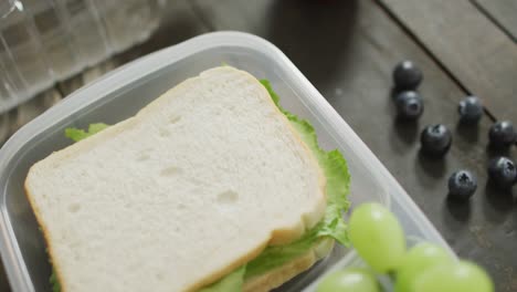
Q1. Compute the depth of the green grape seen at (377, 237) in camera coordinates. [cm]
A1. 41.2 cm

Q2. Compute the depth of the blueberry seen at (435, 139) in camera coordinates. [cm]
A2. 52.1 cm

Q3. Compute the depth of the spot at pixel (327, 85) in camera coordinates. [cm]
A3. 55.5 cm

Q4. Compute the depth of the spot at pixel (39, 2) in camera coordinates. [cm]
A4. 52.5 cm

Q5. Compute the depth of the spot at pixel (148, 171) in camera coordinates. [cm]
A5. 47.3 cm

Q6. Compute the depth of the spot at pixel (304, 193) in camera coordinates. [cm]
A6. 46.1 cm

